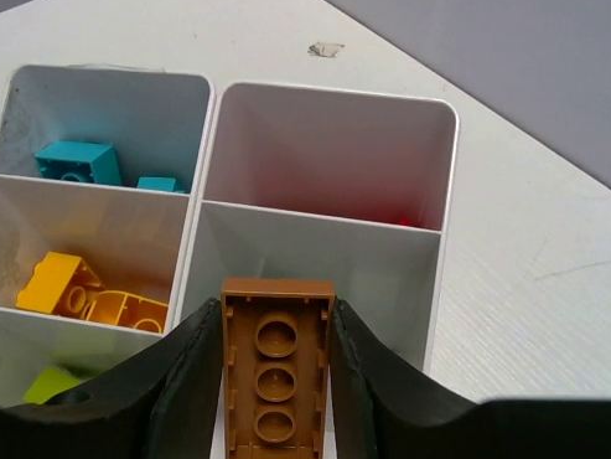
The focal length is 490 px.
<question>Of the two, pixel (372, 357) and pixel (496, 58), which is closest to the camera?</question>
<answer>Pixel (372, 357).</answer>
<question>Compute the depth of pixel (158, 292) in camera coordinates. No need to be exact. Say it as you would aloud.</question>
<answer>Twenty-six centimetres.</answer>
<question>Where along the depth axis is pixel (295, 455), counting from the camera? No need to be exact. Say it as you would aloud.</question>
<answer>Fifteen centimetres.</answer>
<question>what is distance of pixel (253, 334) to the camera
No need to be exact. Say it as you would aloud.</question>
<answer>Fourteen centimetres.</answer>
